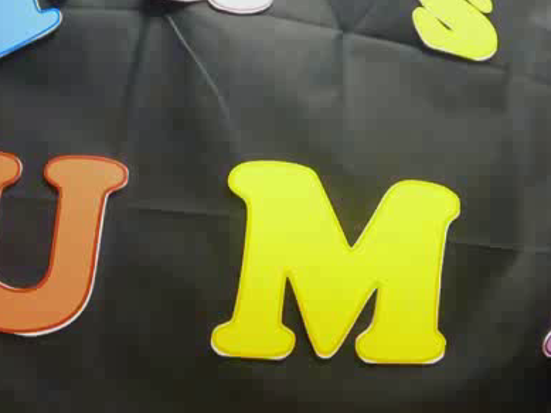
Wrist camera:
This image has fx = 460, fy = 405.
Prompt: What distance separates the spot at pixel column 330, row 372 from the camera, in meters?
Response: 0.574 meters

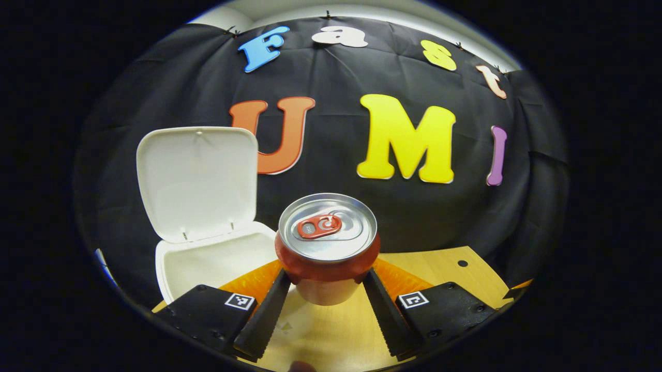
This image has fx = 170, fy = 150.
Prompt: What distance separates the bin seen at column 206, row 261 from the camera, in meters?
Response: 0.201 meters

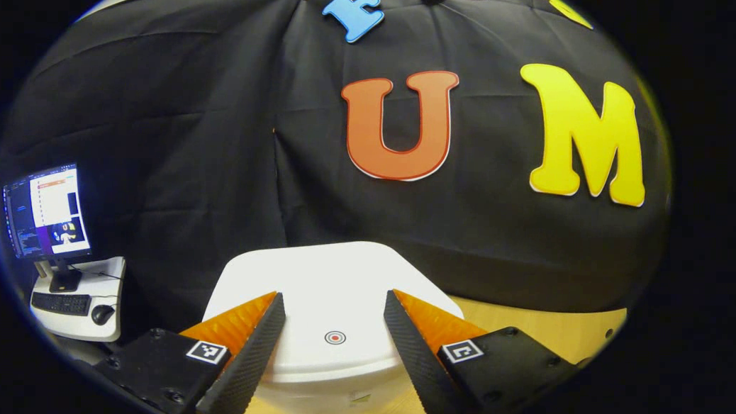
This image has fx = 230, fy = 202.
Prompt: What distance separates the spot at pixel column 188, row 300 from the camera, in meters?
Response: 0.557 meters

